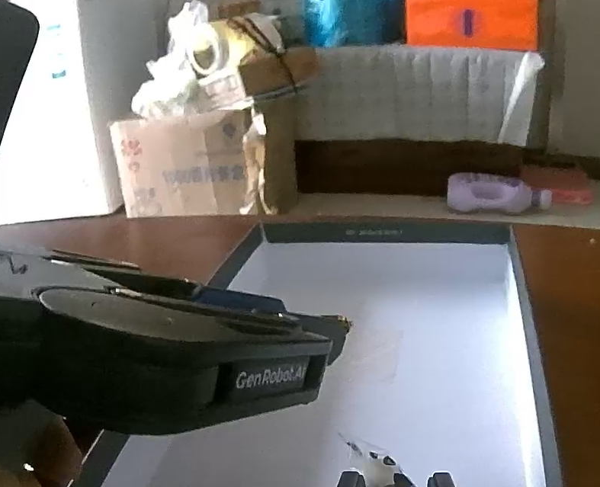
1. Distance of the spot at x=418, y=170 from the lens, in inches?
71.4 in
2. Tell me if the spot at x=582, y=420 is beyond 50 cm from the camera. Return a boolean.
False
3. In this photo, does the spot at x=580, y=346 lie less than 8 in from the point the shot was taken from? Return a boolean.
False
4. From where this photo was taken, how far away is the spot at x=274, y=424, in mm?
253 mm
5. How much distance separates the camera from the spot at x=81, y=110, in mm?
1820 mm
